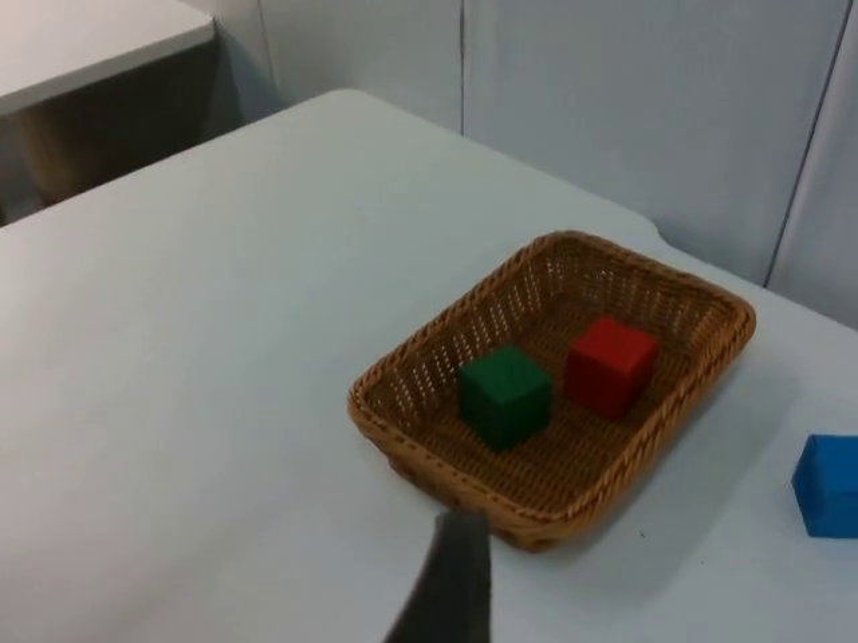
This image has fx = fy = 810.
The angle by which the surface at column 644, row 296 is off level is 73°.
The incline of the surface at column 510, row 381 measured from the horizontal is 1°.
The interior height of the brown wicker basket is 6 cm.
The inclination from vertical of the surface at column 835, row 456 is 90°.
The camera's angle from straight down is 50°.
